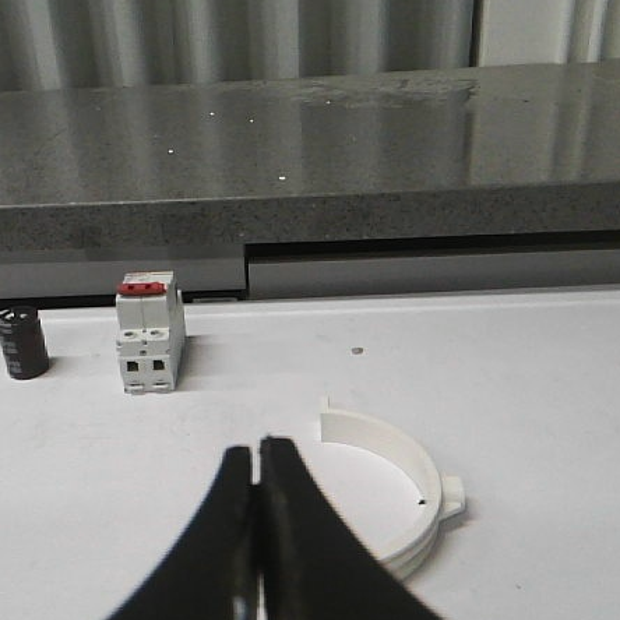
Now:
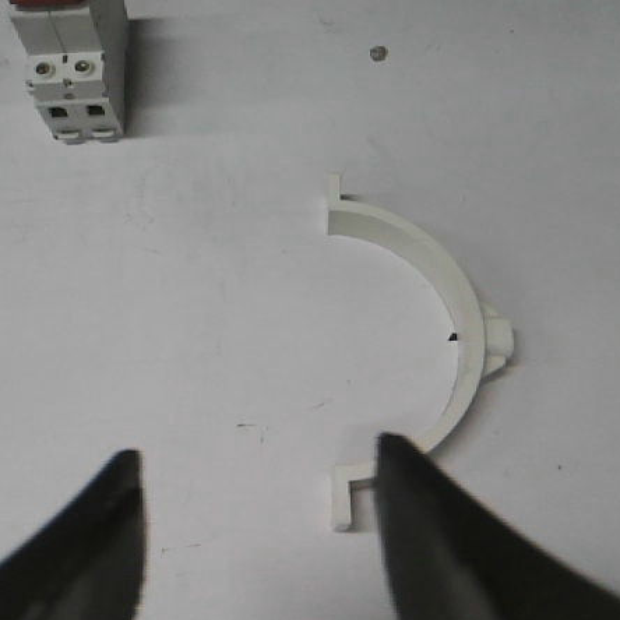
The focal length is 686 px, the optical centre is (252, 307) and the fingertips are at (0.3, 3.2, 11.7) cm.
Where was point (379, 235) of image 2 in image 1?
[360, 435]
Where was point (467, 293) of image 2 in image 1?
[427, 463]
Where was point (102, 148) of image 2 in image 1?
[158, 397]
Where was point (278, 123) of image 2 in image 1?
[286, 383]
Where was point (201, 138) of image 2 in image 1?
[230, 391]
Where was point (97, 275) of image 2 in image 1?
[143, 465]
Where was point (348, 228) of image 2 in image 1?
[336, 430]
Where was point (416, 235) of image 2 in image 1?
[386, 427]
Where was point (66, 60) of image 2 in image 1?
[144, 331]
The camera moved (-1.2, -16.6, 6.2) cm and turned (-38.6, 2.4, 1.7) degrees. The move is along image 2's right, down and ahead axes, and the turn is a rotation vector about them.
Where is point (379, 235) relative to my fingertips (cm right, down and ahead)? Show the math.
In image 1: (360, 435)
Lens distortion: small
Without the rotation = (360, 435) rotated by (38.6, -2.4, -1.7) degrees = (337, -61)
Parallax in y = -61 - 235 = -296 px
Pixels from centre = -61 - 307 = -368 px
Depth = (focal length * move down - pixels from centre * move ahead) / parallax = (686 * (-16.6) - (-368) * 6.2) / (-296) = (-11387.6 - (-2281.6)) / (-296) = -9106 / (-296) = 30.8 cm
Right of the camera = (x - centre x) * depth / focal length = (379 - 252) * 30.8 / 686 = 5.7 cm
Down from the camera = (y - centre y) * depth / focal length = (235 - 307) * 30.8 / 686 = -3.2 cm
From the fingertips = (right, down, depth) - fingertips = (5.7, -3.2, 30.8) - (0.3, 3.2, 11.7) = (5.4, -6.4, 19.1) cm
If I closed now, would that point be between the fingertips? no
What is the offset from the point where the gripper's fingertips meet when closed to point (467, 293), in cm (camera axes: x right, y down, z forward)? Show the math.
In image 1: (427, 463)
Lens distortion: small
Without the rotation = (427, 463) rotated by (38.6, -2.4, -1.7) degrees = (407, -29)
Parallax in y = -29 - 293 = -322 px
Pixels from centre = -29 - 307 = -336 px
Depth = (focal length * move down - pixels from centre * move ahead) / parallax = (686 * (-16.6) - (-336) * 6.2) / (-322) = (-11387.6 - (-2083.2)) / (-322) = -9304.4 / (-322) = 28.9 cm
Right of the camera = (x - centre x) * depth / focal length = (467 - 252) * 28.9 / 686 = 9.1 cm
Down from the camera = (y - centre y) * depth / focal length = (293 - 307) * 28.9 / 686 = -0.6 cm
From the fingertips = (right, down, depth) - fingertips = (9.1, -0.6, 28.9) - (0.3, 3.2, 11.7) = (8.8, -3.8, 17.2) cm
If I closed now, would that point be between the fingertips? no
